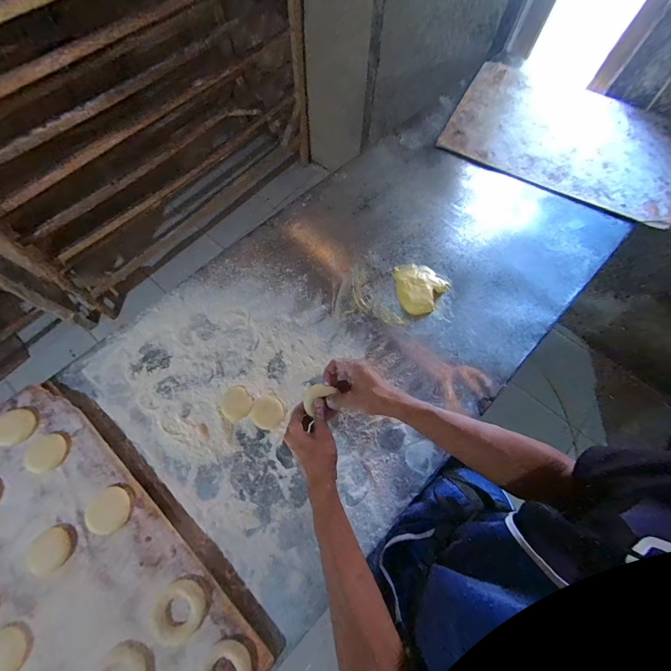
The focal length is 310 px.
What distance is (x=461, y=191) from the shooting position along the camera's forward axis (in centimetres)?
81.1

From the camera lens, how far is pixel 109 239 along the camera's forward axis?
5.072 ft

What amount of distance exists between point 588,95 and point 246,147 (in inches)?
65.99

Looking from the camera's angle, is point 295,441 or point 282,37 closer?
point 295,441

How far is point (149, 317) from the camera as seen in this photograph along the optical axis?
642 millimetres

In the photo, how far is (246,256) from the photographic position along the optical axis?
70.5 centimetres

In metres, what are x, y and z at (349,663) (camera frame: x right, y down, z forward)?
(0.016, 0.361, 0.345)

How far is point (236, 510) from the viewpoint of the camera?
20.71 inches

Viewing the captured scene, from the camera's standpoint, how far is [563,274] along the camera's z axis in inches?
28.42

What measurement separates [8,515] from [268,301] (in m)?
0.541

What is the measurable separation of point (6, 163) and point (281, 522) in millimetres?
1380

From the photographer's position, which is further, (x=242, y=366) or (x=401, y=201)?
(x=401, y=201)

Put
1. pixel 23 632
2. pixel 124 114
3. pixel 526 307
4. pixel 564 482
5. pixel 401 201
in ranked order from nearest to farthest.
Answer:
pixel 564 482 < pixel 23 632 < pixel 526 307 < pixel 401 201 < pixel 124 114

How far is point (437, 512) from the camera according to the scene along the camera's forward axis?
0.478 m

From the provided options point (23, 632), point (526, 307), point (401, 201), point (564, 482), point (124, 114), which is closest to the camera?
point (564, 482)

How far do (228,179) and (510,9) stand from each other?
5.038 ft

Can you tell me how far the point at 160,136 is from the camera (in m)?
1.575

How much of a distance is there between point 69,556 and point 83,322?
1353 millimetres

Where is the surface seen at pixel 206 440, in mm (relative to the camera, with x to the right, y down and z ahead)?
(-228, 186, 555)

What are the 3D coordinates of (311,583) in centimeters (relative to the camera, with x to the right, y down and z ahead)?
(-3.8, 39.2, 49.3)

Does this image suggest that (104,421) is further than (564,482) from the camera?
Yes

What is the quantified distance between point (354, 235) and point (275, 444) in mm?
492

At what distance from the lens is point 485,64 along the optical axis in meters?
0.993
